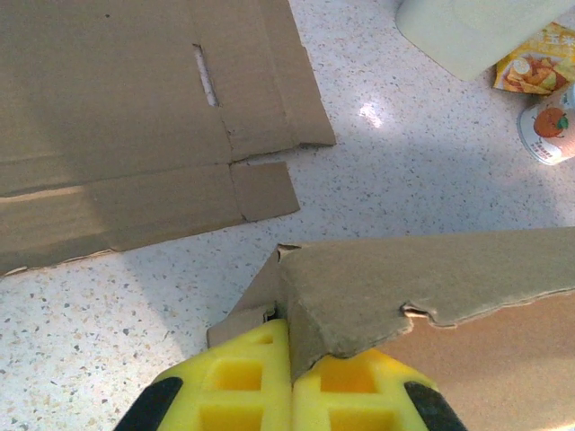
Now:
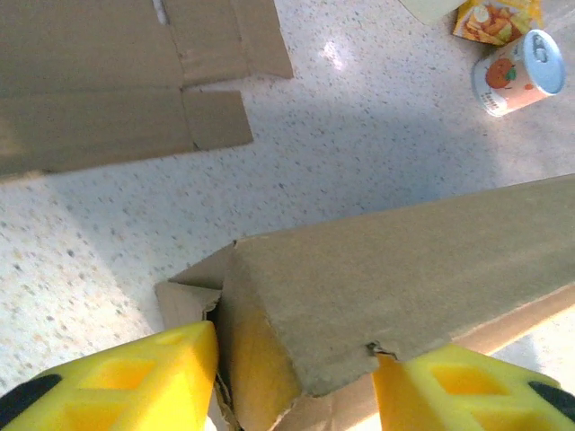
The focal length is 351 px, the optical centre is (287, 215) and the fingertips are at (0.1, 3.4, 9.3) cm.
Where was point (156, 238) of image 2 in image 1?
[207, 312]
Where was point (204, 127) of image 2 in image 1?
[252, 198]
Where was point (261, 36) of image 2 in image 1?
[304, 108]
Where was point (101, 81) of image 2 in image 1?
[157, 162]
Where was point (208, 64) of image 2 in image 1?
[255, 139]
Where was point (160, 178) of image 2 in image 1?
[210, 252]
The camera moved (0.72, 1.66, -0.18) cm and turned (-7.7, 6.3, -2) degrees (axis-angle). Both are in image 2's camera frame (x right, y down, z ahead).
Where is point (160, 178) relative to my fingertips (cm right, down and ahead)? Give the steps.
In image 1: (210, 252)
Lens distortion: small
Without the rotation = (210, 252) rotated by (7.7, -6.3, 2) degrees = (168, 202)
Disparity in y = 202 - 178 = 24 px
Pixels from centre = 202 - 215 = -13 px
Depth = (focal length * move down - pixels from centre * move ahead) / disparity = (351 * 1.66 - (-13) * (-0.18)) / 24 = (582.66 - 2.34) / 24 = 580.32 / 24 = 24.2 cm
Right of the camera = (x - centre x) * depth / focal length = (160 - 287) * 24.2 / 351 = -8.8 cm
Down from the camera = (y - centre y) * depth / focal length = (178 - 215) * 24.2 / 351 = -2.6 cm
From the fingertips = (right, down, depth) - fingertips = (-8.8, -2.6, 24.2) - (0.1, 3.4, 9.3) = (-8.9, -6.0, 14.9) cm
Would closing now pinch that exact spot? no
